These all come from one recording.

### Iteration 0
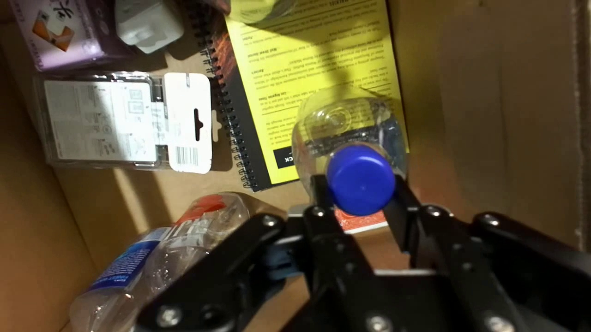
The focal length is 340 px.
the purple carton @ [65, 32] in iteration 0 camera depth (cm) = 28

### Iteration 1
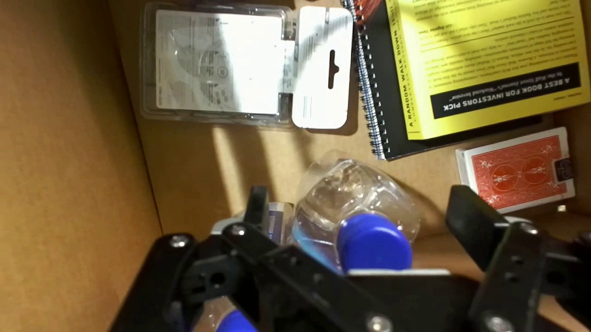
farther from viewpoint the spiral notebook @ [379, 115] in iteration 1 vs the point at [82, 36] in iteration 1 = spiral notebook @ [379, 115] in iteration 1
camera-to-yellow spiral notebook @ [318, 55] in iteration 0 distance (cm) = 30
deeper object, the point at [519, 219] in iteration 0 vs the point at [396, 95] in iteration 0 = point at [396, 95] in iteration 0
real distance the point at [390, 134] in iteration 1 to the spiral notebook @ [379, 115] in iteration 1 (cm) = 2
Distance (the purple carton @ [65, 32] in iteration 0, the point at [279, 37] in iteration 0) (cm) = 18
